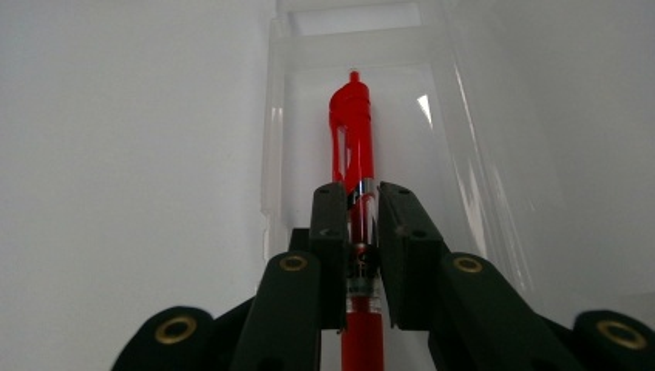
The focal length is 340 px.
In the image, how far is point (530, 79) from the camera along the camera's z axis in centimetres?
14.3

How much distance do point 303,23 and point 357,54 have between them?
0.114 feet

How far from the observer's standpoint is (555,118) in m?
0.135

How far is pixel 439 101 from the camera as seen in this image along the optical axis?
0.142 m

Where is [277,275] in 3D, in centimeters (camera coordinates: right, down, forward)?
(-0.9, 1.7, 6.4)

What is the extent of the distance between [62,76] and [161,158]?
0.261 feet

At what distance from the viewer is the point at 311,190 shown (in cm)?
13.0

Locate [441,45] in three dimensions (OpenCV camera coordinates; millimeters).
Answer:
(53, -65, 155)

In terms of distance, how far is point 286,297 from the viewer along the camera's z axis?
58 millimetres

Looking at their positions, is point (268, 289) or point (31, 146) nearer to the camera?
point (268, 289)

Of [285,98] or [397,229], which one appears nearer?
[397,229]

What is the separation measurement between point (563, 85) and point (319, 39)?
0.361 feet

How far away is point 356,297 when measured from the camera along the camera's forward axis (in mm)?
84

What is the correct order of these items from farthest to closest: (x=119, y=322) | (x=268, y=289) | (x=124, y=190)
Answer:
(x=124, y=190) → (x=119, y=322) → (x=268, y=289)

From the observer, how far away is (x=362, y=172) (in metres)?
0.097

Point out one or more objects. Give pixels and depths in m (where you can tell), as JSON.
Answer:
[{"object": "red pen", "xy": [354, 146], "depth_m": 0.103}, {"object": "clear plastic case", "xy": [454, 155]}]

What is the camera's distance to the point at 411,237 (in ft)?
0.229

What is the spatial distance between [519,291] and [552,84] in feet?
0.296
